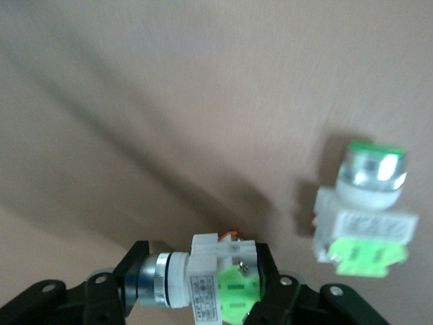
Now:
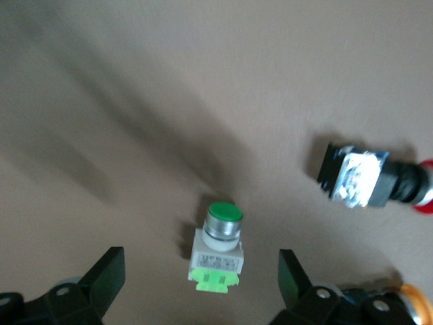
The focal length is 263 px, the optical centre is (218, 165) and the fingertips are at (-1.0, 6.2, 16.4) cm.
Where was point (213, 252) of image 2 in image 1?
[366, 212]
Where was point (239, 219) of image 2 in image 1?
[402, 155]
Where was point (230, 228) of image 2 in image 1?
[390, 171]
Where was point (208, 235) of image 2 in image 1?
[353, 187]
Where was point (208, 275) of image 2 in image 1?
[358, 250]
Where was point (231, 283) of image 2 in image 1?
[392, 260]
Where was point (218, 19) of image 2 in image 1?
out of view
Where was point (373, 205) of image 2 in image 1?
out of view
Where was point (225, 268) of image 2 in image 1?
[385, 236]
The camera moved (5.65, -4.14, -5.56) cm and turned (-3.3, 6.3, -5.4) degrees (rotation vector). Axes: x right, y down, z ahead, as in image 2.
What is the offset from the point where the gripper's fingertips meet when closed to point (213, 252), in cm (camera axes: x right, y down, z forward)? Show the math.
Same point in image 1: (366, 212)
Lens distortion: small
Without the rotation = (366, 212) rotated by (3.3, -6.3, 5.4) degrees = (325, 206)
Shift in x = 325 − 213 = 112 px
Pixels from centre = 325 − 218 = 107 px
Depth = (focal length × move right − pixels from centre × move ahead) ÷ shift = (263 × 5.65 − 107 × (-5.56)) ÷ 112 = (1485.95 − (-594.92)) ÷ 112 = 2080.87 ÷ 112 = 18.6 cm
Right of the camera = (x − centre x) × depth ÷ focal length = (213 − 218) × 18.6 ÷ 263 = -0.4 cm
Down from the camera = (y − centre y) × depth ÷ focal length = (252 − 165) × 18.6 ÷ 263 = 6.2 cm
Offset = (right, down, depth) − fingertips = (-0.4, 6.2, 18.6) − (-1.0, 6.2, 16.4) = (0.6, 0.0, 2.2) cm
Between the fingers? no
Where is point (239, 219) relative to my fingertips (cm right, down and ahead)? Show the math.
Same point in image 1: (402, 155)
Lens distortion: small
Without the rotation = (402, 155) rotated by (3.3, -6.3, 5.4) degrees = (363, 156)
Shift in x = 363 − 239 = 124 px
Pixels from centre = 363 − 218 = 145 px
Depth = (focal length × move right − pixels from centre × move ahead) ÷ shift = (263 × 5.65 − 145 × (-5.56)) ÷ 124 = (1485.95 − (-806.2)) ÷ 124 = 2292.15 ÷ 124 = 18.5 cm
Right of the camera = (x − centre x) × depth ÷ focal length = (239 − 218) × 18.5 ÷ 263 = 1.5 cm
Down from the camera = (y − centre y) × depth ÷ focal length = (219 − 165) × 18.5 ÷ 263 = 3.8 cm
Offset = (right, down, depth) − fingertips = (1.5, 3.8, 18.5) − (-1.0, 6.2, 16.4) = (2.5, -2.4, 2.1) cm
Between the fingers? no
